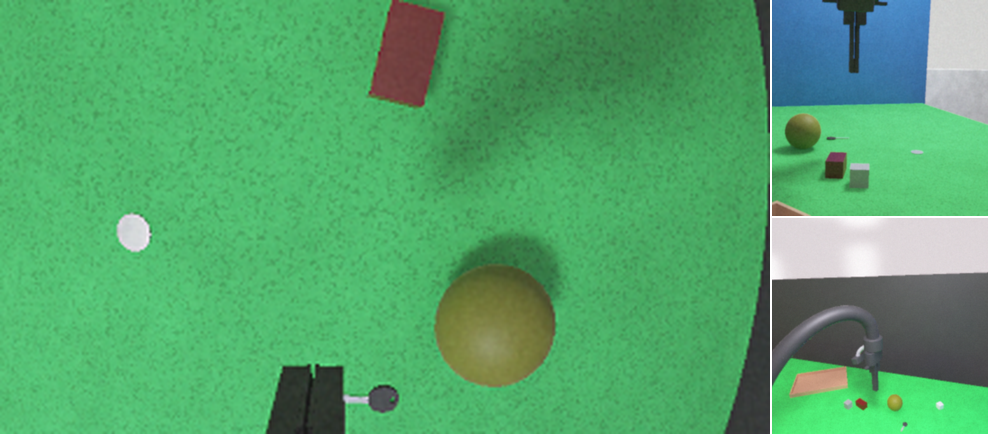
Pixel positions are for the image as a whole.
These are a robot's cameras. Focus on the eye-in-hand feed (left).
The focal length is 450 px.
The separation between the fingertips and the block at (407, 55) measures 0.162 m.
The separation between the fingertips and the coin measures 0.189 m.
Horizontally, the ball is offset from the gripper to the right.
